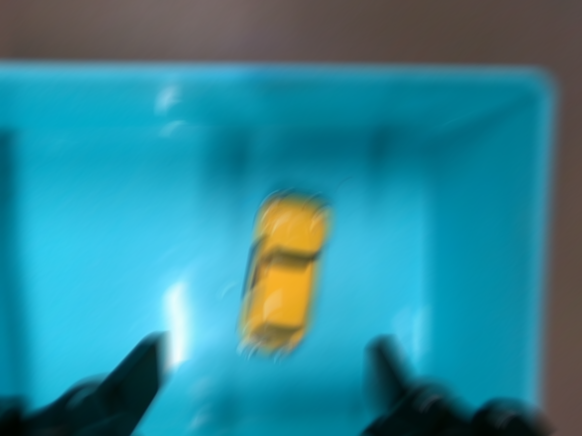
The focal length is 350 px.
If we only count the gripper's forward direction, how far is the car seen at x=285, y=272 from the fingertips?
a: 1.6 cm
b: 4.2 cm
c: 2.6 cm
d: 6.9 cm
d
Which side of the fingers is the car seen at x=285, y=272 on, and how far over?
right by 0.6 cm
